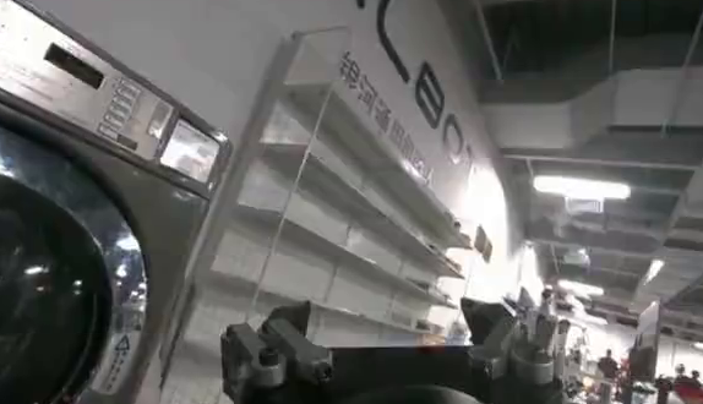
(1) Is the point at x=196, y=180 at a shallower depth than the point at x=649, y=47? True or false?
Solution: true
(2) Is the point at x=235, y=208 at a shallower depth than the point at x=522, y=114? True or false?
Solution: true
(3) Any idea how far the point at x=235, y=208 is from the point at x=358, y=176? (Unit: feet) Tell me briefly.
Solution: 3.9 ft
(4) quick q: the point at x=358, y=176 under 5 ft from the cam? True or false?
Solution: false
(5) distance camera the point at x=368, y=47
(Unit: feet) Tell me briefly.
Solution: Depth: 9.6 ft.
